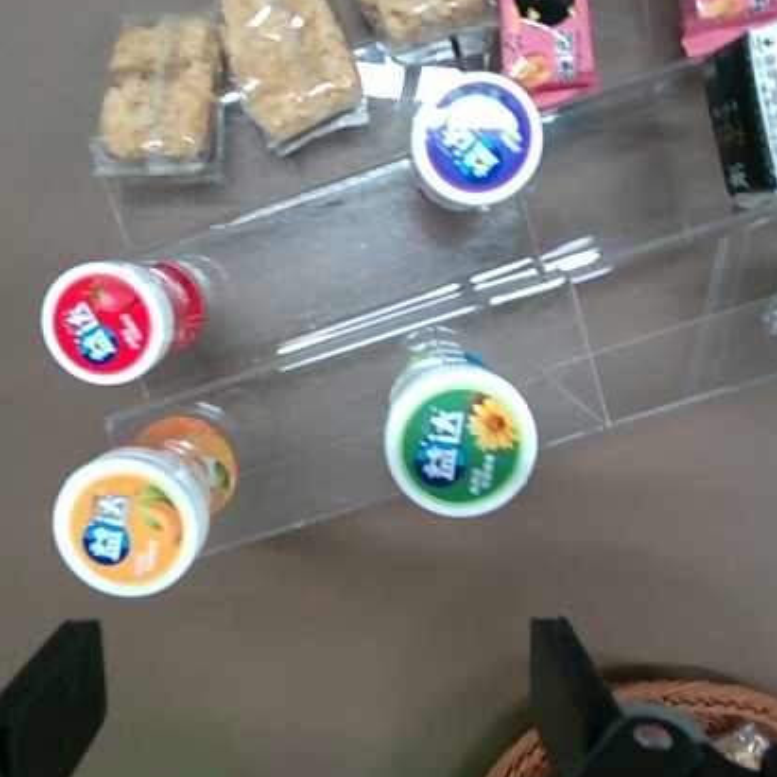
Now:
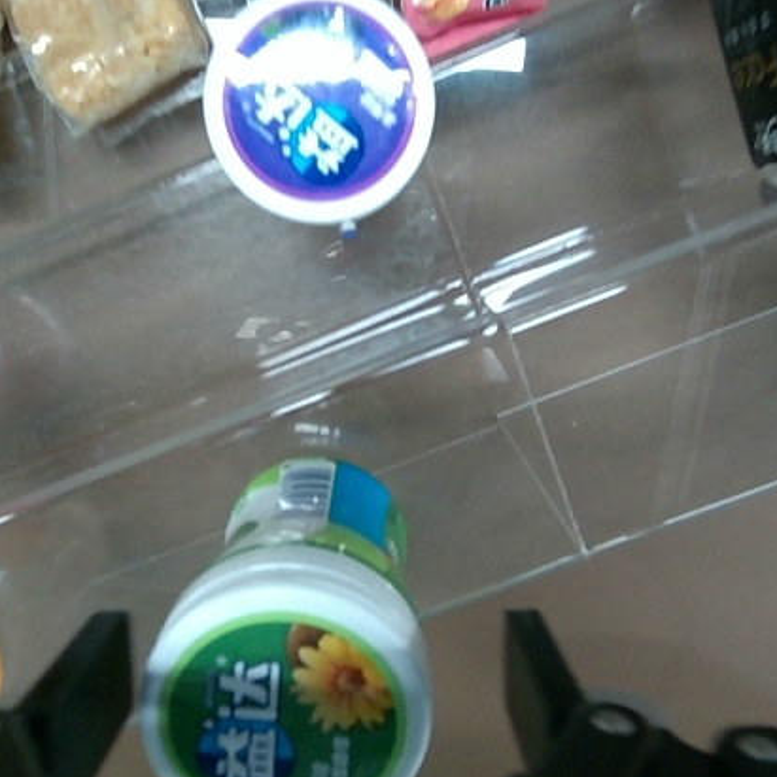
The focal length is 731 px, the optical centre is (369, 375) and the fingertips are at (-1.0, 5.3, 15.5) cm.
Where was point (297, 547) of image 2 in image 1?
[465, 365]
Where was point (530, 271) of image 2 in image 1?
[579, 253]
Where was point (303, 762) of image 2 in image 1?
[469, 468]
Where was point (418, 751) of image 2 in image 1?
[525, 472]
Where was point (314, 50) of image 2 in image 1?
[479, 108]
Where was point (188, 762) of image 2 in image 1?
[409, 465]
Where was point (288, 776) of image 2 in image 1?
[460, 475]
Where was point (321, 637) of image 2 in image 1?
[485, 399]
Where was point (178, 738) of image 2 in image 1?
[406, 450]
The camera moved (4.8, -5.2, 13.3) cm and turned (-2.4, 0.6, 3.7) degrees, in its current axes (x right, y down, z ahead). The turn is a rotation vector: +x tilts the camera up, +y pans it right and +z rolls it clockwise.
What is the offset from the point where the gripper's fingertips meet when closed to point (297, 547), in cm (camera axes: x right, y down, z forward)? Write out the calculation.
In image 1: (465, 365)
Lens distortion: small
Without the rotation = (465, 365) rotated by (2.4, -0.6, -3.7) degrees = (456, 328)
Parallax in y = 328 − 547 = -219 px
Pixels from centre = 328 − 375 = -47 px
Depth = (focal length × move down − pixels from centre × move ahead) ÷ parallax = (731 × (-5.2) − (-47) × 13.3) ÷ (-219) = (-3801.2 − (-625.1)) ÷ (-219) = -3176.1 ÷ (-219) = 14.5 cm
Right of the camera = (x − centre x) × depth ÷ focal length = (297 − 369) × 14.5 ÷ 731 = -1.4 cm
Down from the camera = (y − centre y) × depth ÷ focal length = (547 − 375) × 14.5 ÷ 731 = 3.4 cm
Offset = (right, down, depth) − fingertips = (-1.4, 3.4, 14.5) − (-1.0, 5.3, 15.5) = (-0.4, -1.9, -1.0) cm
Between the fingers? no
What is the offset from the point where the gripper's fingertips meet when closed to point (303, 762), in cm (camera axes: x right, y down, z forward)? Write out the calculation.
In image 1: (469, 468)
Lens distortion: small
Without the rotation = (469, 468) rotated by (2.4, -0.6, -3.7) degrees = (466, 431)
Parallax in y = 431 − 762 = -331 px
Pixels from centre = 431 − 375 = 56 px
Depth = (focal length × move down − pixels from centre × move ahead) ÷ parallax = (731 × (-5.2) − 56 × 13.3) ÷ (-331) = (-3801.2 − 744.8) ÷ (-331) = -4546 ÷ (-331) = 13.7 cm
Right of the camera = (x − centre x) × depth ÷ focal length = (303 − 369) × 13.7 ÷ 731 = -1.2 cm
Down from the camera = (y − centre y) × depth ÷ focal length = (762 − 375) × 13.7 ÷ 731 = 7.3 cm
Offset = (right, down, depth) − fingertips = (-1.2, 7.3, 13.7) − (-1.0, 5.3, 15.5) = (-0.2, 2.0, -1.8) cm
Between the fingers? maybe
